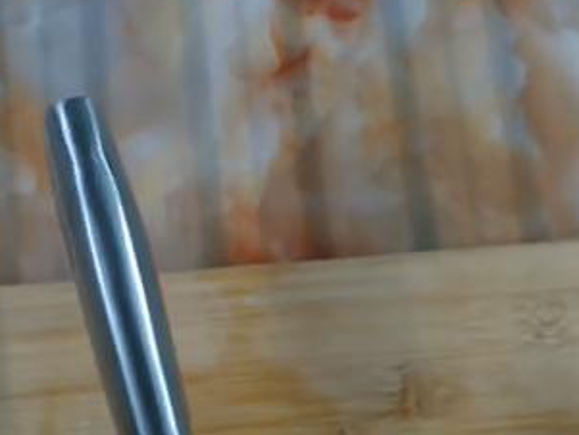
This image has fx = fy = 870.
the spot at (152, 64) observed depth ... 0.35 m
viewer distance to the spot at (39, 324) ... 0.31 m
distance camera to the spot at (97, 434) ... 0.30 m
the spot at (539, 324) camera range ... 0.32 m
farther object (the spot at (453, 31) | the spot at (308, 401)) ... the spot at (453, 31)
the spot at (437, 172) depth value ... 0.35 m
